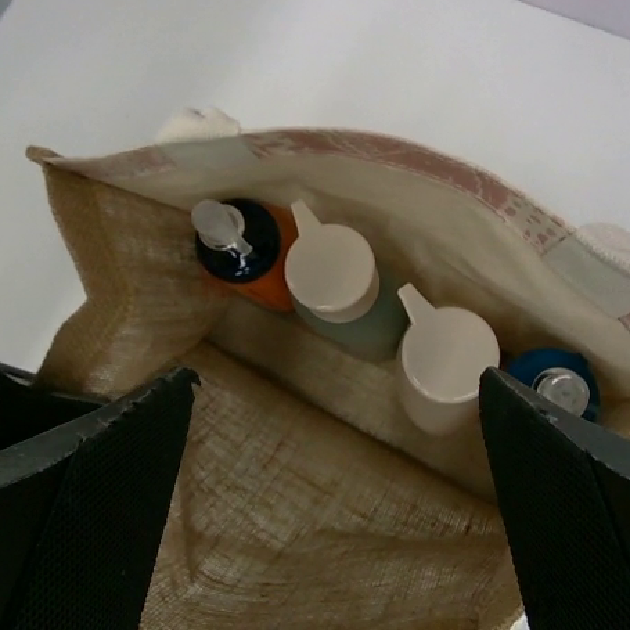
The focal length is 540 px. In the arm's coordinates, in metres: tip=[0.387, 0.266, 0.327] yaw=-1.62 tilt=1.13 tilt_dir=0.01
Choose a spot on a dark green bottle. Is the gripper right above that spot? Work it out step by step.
Dark green bottle: at (335, 277)
Going straight down, the gripper lands at: (382, 420)
Offset right in the picture ≈ -0.015 m
Offset up in the picture ≈ 0.066 m
Picture right, in the arm's axes = (cos(yaw), sin(yaw)) = (cos(-1.62), sin(-1.62)) = (-0.049, -0.999)
Picture up, in the arm's axes = (-sin(yaw), cos(yaw)) = (0.999, -0.049)
Move = offset right × picture right + offset up × picture up = -0.015 × (-0.049, -0.999) + 0.066 × (0.999, -0.049) = (0.067, 0.012) m
Target = tip + move = (0.387, 0.266) + (0.067, 0.012) = (0.454, 0.278) m
Length of the move = √(0.067² + 0.012²) = 0.068 m
Lined up (within 0.02 m)? 0.068 ≥ 0.02, so no
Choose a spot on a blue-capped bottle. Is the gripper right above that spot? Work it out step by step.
Blue-capped bottle: at (553, 382)
Going straight down, the gripper lands at: (382, 420)
Offset right in the picture ≈ 0.094 m
Offset up in the picture ≈ 0.012 m
Picture right, in the arm's axes = (cos(yaw), sin(yaw)) = (cos(-1.62), sin(-1.62)) = (-0.049, -0.999)
Picture up, in the arm's axes = (-sin(yaw), cos(yaw)) = (0.999, -0.049)
Move = offset right × picture right + offset up × picture up = 0.094 × (-0.049, -0.999) + 0.012 × (0.999, -0.049) = (0.007, -0.094) m
Target = tip + move = (0.387, 0.266) + (0.007, -0.094) = (0.394, 0.172) m
Length of the move = √(0.007² + (-0.094)²) = 0.094 m
Lined up (within 0.02 m)? 0.094 ≥ 0.02, so no
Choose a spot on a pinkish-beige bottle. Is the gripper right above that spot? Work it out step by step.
Pinkish-beige bottle: at (446, 360)
Going straight down, the gripper lands at: (382, 420)
Offset right in the picture ≈ 0.041 m
Offset up in the picture ≈ 0.022 m
Picture right, in the arm's axes = (cos(yaw), sin(yaw)) = (cos(-1.62), sin(-1.62)) = (-0.049, -0.999)
Picture up, in the arm's axes = (-sin(yaw), cos(yaw)) = (0.999, -0.049)
Move = offset right × picture right + offset up × picture up = 0.041 × (-0.049, -0.999) + 0.022 × (0.999, -0.049) = (0.020, -0.042) m
Target = tip + move = (0.387, 0.266) + (0.020, -0.042) = (0.407, 0.224) m
Length of the move = √(0.020² + (-0.042)²) = 0.047 m
Lined up (within 0.02 m)? 0.047 ≥ 0.02, so no
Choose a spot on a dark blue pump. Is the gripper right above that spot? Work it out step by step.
Dark blue pump: at (243, 249)
Going straight down, the gripper lands at: (382, 420)
Offset right in the picture ≈ -0.077 m
Offset up in the picture ≈ 0.097 m
Picture right, in the arm's axes = (cos(yaw), sin(yaw)) = (cos(-1.62), sin(-1.62)) = (-0.049, -0.999)
Picture up, in the arm's axes = (-sin(yaw), cos(yaw)) = (0.999, -0.049)
Move = offset right × picture right + offset up × picture up = -0.077 × (-0.049, -0.999) + 0.097 × (0.999, -0.049) = (0.101, 0.072) m
Target = tip + move = (0.387, 0.266) + (0.101, 0.072) = (0.488, 0.338) m
Length of the move = √(0.101² + 0.072²) = 0.124 m
Lined up (within 0.02 m)? 0.124 ≥ 0.02, so no
